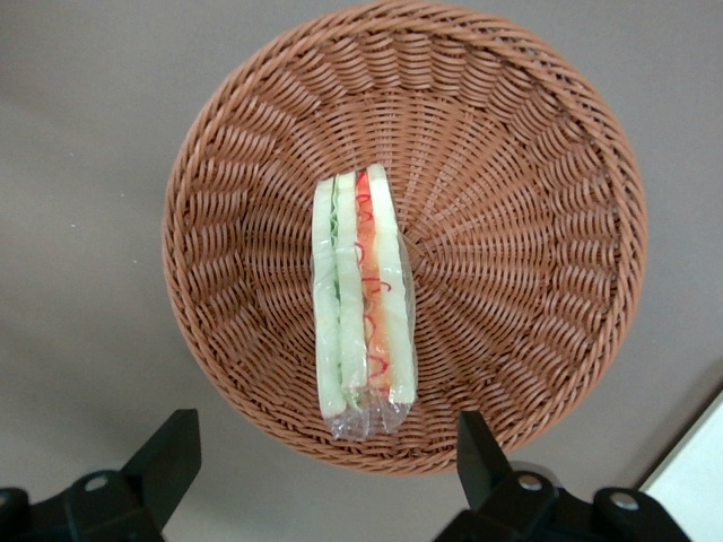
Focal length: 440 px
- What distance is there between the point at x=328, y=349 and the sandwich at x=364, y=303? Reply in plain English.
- Straight-line distance, the point at x=328, y=349 to the sandwich at x=364, y=303: 3.1 cm.
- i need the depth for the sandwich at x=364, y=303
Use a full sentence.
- Along the camera's viewing axis, the sandwich at x=364, y=303 is 23.2 cm out.
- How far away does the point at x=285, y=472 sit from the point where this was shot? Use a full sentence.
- Seen from the camera, the point at x=285, y=472 lies at a depth of 37.4 cm.
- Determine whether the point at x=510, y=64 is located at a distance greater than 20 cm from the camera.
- yes
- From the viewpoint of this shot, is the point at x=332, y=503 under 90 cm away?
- yes
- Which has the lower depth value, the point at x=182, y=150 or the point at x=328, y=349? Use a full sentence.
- Looking at the point at x=182, y=150 and the point at x=328, y=349, what sits nearer the lens is the point at x=328, y=349.
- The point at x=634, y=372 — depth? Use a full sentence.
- Measured from the camera, the point at x=634, y=372 is 33.1 cm away.
